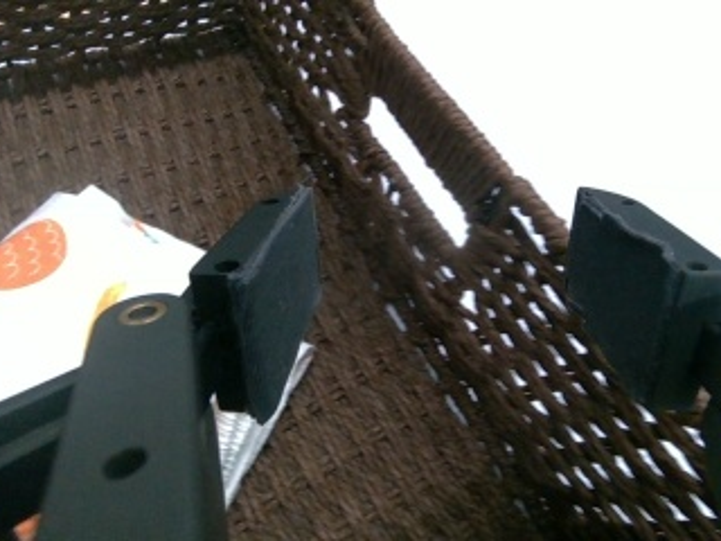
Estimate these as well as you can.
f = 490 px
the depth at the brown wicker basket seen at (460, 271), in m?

Around 0.188 m.

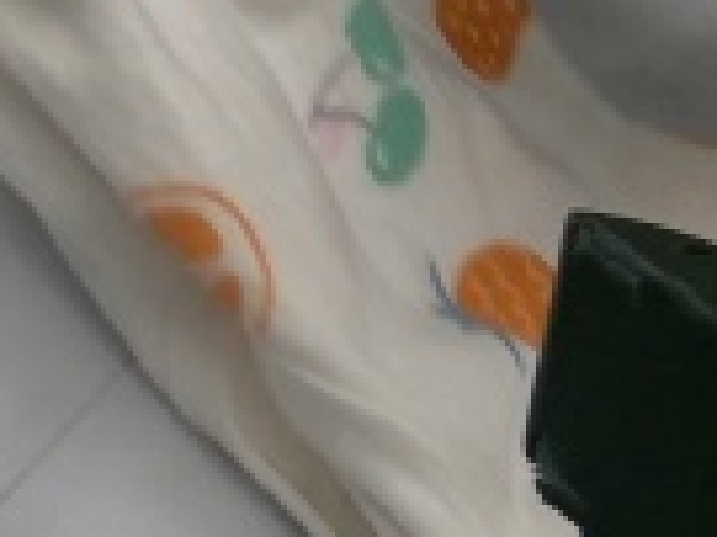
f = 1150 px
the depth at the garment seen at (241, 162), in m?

Around 0.176 m.

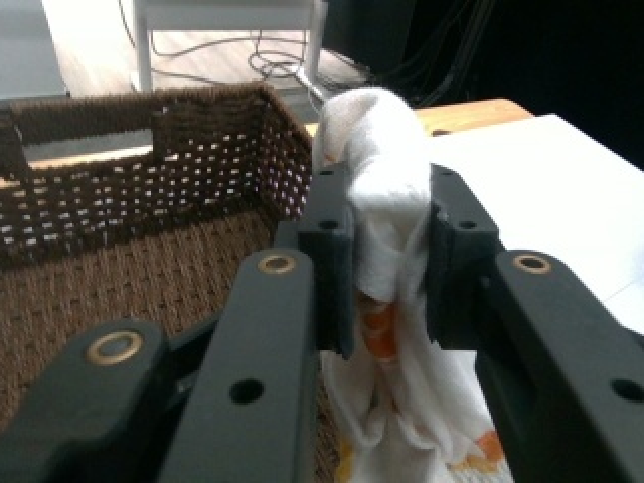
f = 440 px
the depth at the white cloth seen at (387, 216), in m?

Around 0.093 m.

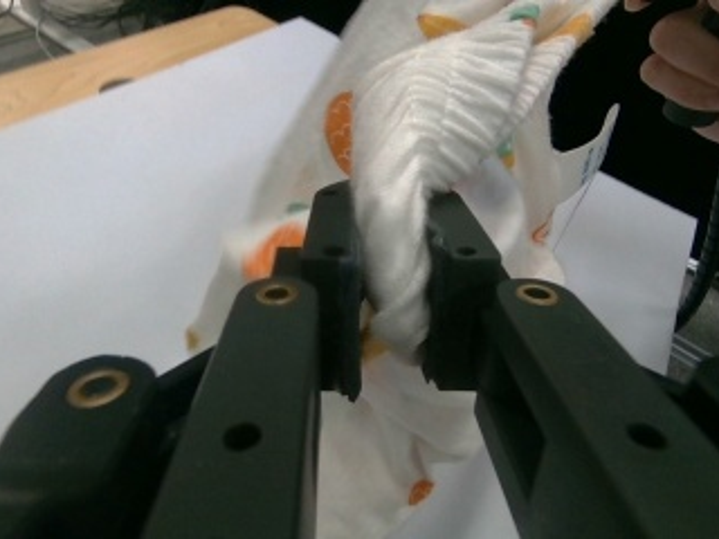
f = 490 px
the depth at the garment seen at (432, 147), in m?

Around 0.103 m.

